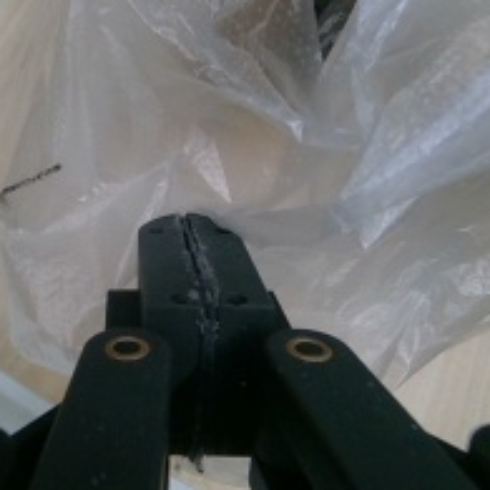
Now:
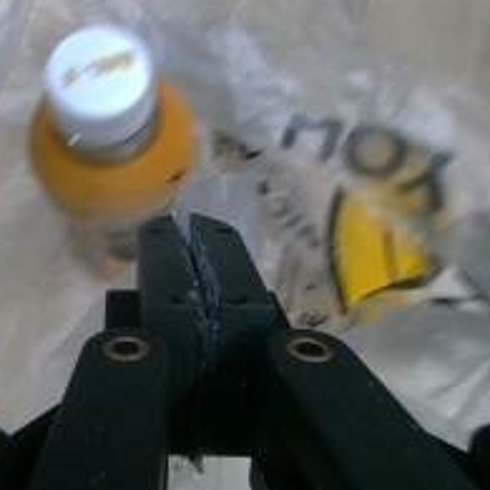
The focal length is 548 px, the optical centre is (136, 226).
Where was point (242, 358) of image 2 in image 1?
on the gripper
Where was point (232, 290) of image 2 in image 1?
on the gripper
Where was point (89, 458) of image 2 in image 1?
on the gripper
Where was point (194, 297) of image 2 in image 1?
on the gripper
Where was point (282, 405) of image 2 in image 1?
on the gripper
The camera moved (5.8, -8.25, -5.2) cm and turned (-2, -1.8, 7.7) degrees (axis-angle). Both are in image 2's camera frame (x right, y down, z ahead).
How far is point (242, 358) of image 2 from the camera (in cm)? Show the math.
Same point in image 1: it moves with the camera, so can't triangulate
Estimated depth ≈ 8.1 cm
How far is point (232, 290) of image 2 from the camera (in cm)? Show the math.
Same point in image 1: it moves with the camera, so can't triangulate
Estimated depth ≈ 8.4 cm
